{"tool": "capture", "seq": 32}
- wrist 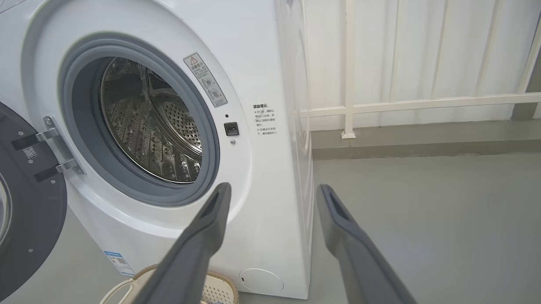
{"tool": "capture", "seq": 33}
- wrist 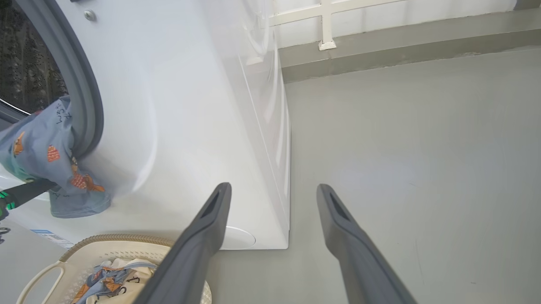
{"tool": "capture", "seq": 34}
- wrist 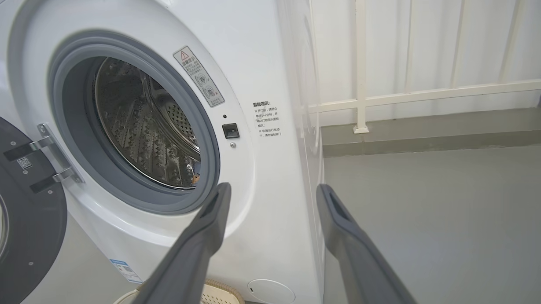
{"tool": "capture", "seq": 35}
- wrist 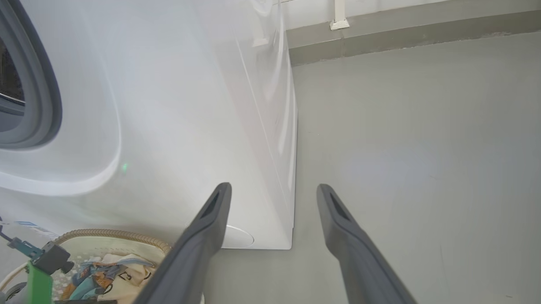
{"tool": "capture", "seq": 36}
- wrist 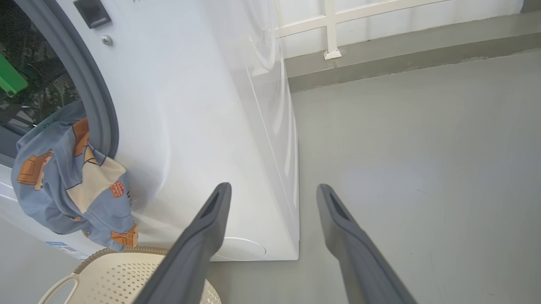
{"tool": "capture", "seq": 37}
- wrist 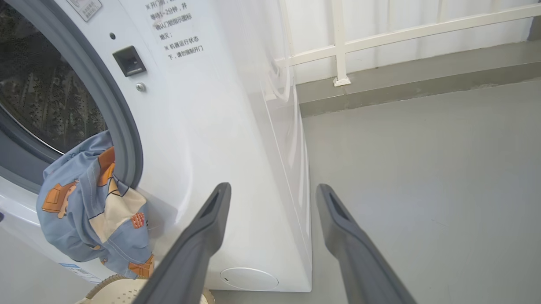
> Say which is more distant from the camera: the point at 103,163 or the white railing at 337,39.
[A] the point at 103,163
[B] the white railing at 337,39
[B]
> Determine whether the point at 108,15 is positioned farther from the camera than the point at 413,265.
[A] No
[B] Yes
[A]
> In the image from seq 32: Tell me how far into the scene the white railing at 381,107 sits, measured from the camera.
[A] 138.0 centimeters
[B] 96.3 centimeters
[B]
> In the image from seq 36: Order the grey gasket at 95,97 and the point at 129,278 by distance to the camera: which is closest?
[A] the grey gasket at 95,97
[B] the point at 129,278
[A]
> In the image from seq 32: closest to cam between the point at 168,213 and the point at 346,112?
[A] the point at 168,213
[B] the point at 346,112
[A]
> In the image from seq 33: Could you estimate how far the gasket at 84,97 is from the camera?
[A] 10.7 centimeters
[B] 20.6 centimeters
[B]
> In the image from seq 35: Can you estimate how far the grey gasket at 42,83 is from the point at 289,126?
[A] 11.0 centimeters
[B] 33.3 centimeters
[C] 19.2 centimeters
[B]
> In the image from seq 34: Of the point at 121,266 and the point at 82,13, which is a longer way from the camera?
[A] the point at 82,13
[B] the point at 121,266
[B]
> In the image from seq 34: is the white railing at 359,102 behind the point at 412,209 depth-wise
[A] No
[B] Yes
[B]
